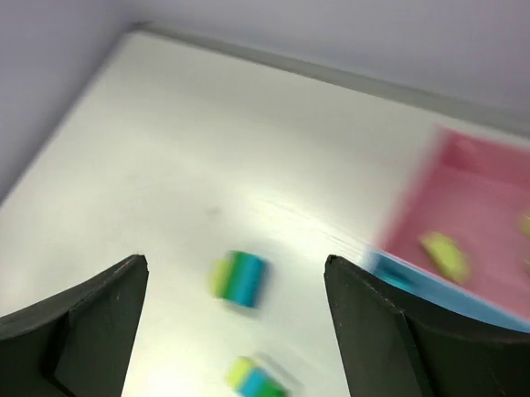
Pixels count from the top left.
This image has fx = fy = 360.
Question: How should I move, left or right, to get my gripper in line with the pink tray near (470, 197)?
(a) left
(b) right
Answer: (b) right

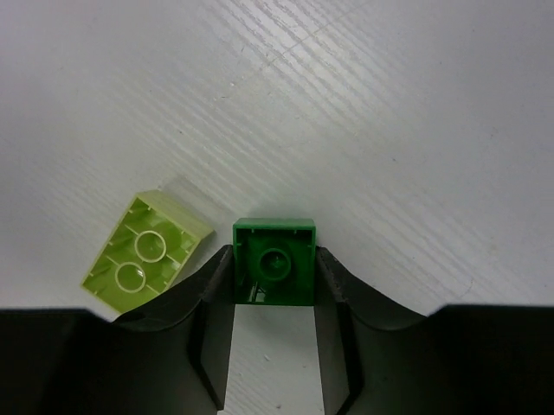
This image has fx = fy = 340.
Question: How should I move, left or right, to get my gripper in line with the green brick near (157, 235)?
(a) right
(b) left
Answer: (b) left

